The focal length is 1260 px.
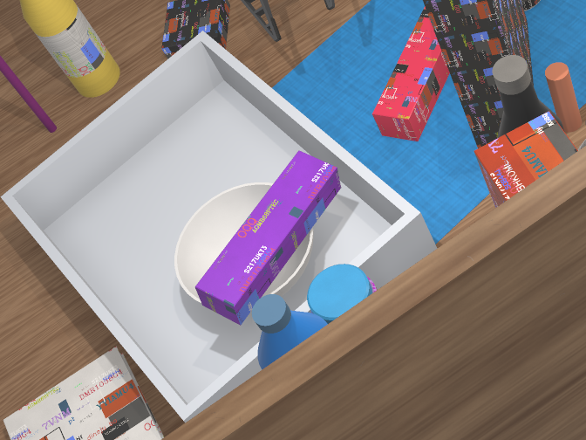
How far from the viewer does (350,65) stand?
4.786ft

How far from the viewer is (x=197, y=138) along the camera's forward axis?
1473mm

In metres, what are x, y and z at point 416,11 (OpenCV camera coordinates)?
(0.144, -0.243, 1.470)

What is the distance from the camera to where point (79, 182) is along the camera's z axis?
1.47 metres

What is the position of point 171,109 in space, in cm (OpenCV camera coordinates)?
(-14.4, -13.0, 148.8)

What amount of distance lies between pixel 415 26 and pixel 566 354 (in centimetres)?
75.5

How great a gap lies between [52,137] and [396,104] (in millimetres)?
462

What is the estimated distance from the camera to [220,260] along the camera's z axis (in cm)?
122.5

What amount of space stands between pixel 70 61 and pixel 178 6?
0.15m

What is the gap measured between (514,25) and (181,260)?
416mm

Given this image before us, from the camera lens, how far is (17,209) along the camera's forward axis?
1.41 meters

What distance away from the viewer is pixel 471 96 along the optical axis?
4.020 feet

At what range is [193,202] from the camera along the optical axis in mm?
1420

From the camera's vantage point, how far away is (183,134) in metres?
1.48

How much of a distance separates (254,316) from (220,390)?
0.17 m

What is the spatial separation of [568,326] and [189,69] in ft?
2.83

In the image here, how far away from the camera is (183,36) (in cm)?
154.1

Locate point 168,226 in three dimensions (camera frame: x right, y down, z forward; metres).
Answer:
(-0.139, 0.007, 1.412)
